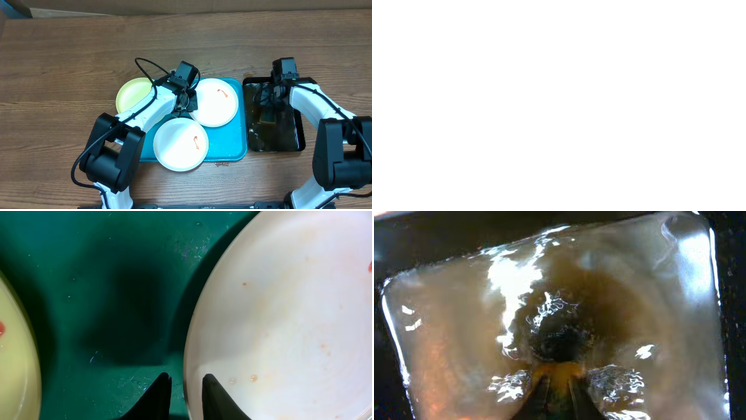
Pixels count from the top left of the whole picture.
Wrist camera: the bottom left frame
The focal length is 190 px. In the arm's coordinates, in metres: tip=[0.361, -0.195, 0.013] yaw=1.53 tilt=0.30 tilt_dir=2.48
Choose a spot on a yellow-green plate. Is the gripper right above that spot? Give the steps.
Yellow-green plate: pixel (14, 362)
Where the gripper would land: (180, 368)
Error right in the image ≈ -0.083 m
Error up in the image ≈ 0.011 m
Image right, in the arm's axes = (cos(yaw), sin(yaw)) = (cos(1.53), sin(1.53)) = (0.041, 0.999)
Image up, in the arm's axes = (-sin(yaw), cos(yaw)) = (-0.999, 0.041)
Move = error right × image right + error up × image up = -0.083 × (0.041, 0.999) + 0.011 × (-0.999, 0.041) = (-0.014, -0.082) m
Goal = tip + move = (0.361, -0.195) + (-0.014, -0.082) = (0.347, -0.277) m
Distance to move = √((-0.014)² + (-0.082)²) = 0.083 m
Lined up (within 0.02 m)? 0.083 ≥ 0.02, so no
